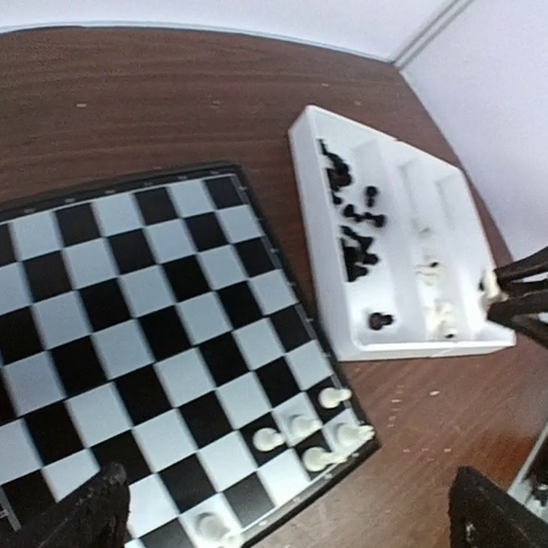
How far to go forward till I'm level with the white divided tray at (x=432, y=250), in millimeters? About 380 mm.
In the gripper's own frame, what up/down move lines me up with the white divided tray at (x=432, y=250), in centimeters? You'd move 5.8 cm down.
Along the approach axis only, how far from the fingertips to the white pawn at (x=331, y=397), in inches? 6.7 in ahead.
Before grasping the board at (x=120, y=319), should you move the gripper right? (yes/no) no
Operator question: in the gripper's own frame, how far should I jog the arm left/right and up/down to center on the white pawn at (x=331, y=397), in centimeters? Move the gripper 3.2 cm to the right and 11.0 cm down.
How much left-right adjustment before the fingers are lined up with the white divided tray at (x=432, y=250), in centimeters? About 17.5 cm to the right, I think.
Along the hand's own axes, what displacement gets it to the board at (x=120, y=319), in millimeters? In the end effector's own frame, reaching the board at (x=120, y=319) takes a move of 112 mm to the left, 31 mm down and 148 mm forward.
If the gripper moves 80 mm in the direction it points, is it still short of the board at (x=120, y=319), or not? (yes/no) yes
